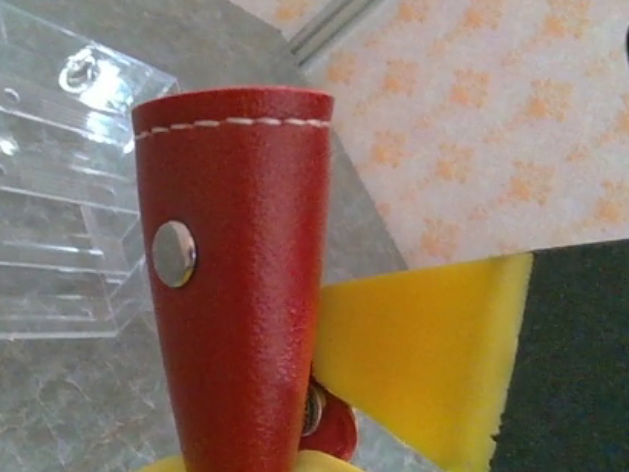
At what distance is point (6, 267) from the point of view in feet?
0.916

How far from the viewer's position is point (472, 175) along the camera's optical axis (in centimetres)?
75.8

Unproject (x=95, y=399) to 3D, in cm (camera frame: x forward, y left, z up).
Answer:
(28.2, 10.7, -8.0)

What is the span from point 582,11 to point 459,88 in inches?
5.86

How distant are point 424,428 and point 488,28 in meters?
0.756

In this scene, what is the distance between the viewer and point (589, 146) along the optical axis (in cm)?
69.4

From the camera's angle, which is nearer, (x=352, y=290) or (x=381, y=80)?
(x=352, y=290)

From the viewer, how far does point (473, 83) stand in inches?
30.25

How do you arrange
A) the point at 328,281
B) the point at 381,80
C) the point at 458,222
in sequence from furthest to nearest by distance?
the point at 381,80, the point at 458,222, the point at 328,281

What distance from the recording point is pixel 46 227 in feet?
0.947

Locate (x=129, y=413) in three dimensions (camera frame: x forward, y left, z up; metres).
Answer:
(0.294, 0.094, -0.090)

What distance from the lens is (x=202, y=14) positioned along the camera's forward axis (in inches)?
26.24

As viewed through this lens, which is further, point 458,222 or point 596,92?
point 458,222

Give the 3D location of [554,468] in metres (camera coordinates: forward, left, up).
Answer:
(0.076, -0.029, -0.029)

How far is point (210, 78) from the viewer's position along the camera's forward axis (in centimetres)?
58.7

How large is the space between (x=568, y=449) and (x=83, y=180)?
0.261m

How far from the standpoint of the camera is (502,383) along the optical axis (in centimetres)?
8.4

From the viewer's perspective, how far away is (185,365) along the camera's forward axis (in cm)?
5.9

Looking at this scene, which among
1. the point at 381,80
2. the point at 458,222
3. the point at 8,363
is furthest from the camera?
the point at 381,80

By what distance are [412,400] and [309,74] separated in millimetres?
846

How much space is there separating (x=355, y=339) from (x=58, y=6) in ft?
1.457

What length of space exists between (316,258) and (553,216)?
0.695 meters

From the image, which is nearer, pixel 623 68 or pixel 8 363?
pixel 8 363
